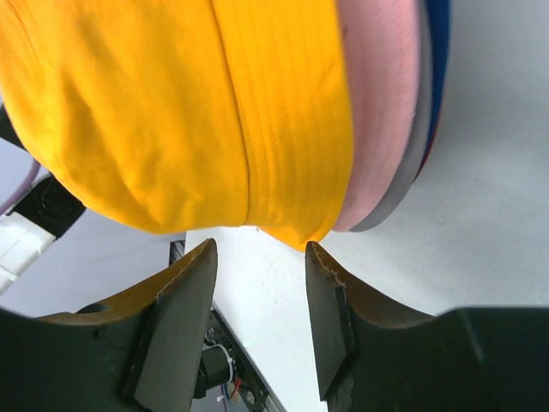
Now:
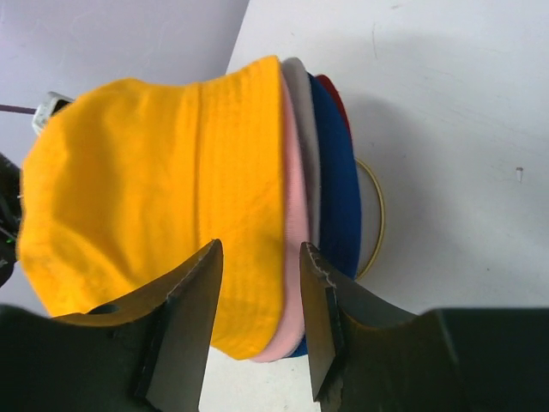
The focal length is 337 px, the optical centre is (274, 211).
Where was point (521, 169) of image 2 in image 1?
out of view
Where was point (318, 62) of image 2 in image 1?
out of view
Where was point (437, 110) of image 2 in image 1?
out of view
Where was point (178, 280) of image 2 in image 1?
on the gripper
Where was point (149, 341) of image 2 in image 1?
on the gripper
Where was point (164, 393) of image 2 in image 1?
on the gripper
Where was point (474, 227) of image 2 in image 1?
out of view
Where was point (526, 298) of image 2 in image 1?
out of view
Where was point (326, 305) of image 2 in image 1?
on the gripper
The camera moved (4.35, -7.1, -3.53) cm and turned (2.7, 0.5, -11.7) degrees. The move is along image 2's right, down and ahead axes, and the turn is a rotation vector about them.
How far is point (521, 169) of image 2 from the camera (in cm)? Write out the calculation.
In image 1: out of view, so can't triangulate
Depth ≈ 21.3 cm
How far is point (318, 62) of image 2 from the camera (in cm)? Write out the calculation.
In image 1: out of view, so can't triangulate
Depth ≈ 39.0 cm
